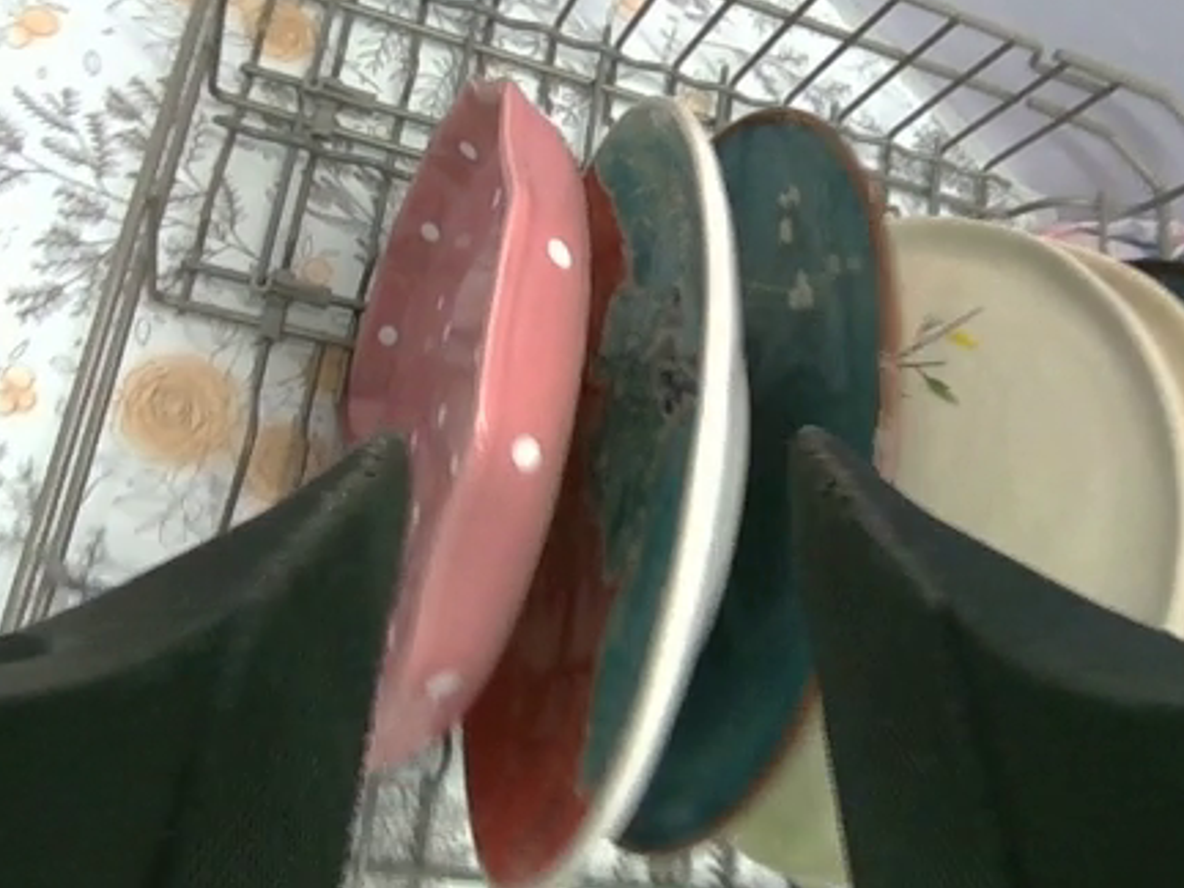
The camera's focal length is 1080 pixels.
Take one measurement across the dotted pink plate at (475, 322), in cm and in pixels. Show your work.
True span: about 16.2 cm
Edges: (387, 766), (522, 94)
Span in the image = sqrt((522 - 387)^2 + (766 - 94)^2) = 685 px
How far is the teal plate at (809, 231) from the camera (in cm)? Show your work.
True span: about 16.5 cm
Edges: (732, 811), (826, 127)
Span in the image = sqrt((826 - 732)^2 + (811 - 127)^2) = 690 px
Depth = focal length * true span / span in the image = 1080 * 16.5 / 690 = 25.8 cm
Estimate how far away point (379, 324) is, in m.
0.370
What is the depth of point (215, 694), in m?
0.076
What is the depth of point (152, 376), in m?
0.375
